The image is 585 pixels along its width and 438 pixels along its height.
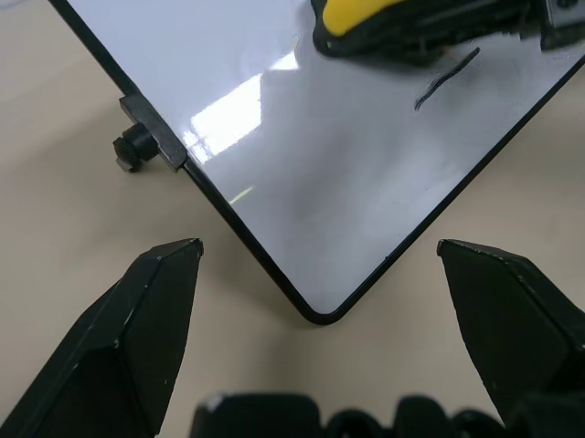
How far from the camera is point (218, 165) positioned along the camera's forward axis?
14.4 cm

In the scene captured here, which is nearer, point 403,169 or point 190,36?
point 190,36

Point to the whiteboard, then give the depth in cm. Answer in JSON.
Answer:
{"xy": [303, 182], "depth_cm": 15.6}

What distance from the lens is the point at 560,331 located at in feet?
0.20

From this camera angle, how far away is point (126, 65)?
135 millimetres

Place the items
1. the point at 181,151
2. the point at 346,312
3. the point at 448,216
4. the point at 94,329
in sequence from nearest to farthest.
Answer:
the point at 94,329
the point at 181,151
the point at 346,312
the point at 448,216

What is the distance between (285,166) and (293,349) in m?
0.08

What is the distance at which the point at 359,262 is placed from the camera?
163 mm

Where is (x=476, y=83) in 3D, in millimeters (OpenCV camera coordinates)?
(102, -76, 198)

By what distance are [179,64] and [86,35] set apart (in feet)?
0.11

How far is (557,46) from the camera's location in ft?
0.40

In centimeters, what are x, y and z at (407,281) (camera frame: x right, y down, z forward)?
(5.2, 2.8, 16.5)

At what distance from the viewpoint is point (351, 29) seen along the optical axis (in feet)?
0.48

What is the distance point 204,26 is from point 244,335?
132 mm

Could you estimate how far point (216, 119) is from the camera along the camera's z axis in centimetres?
14.6

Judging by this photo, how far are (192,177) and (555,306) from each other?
0.393 feet

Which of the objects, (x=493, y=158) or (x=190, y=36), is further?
(x=493, y=158)

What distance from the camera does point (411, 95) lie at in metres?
0.18
